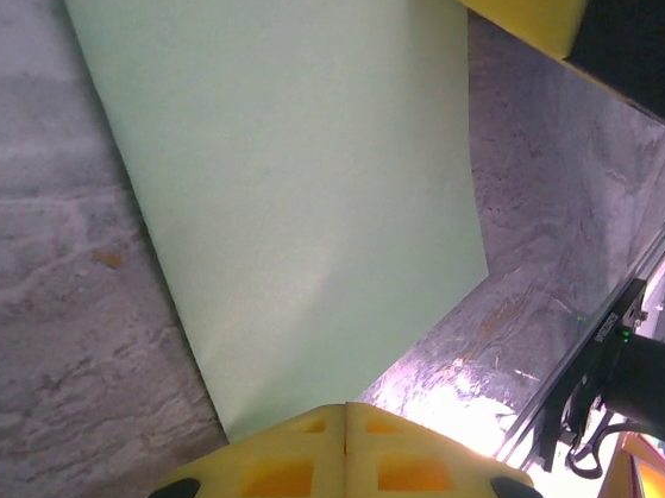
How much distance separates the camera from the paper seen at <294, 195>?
3.7 inches
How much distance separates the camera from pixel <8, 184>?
2.3 inches
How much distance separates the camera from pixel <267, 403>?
4.0 inches
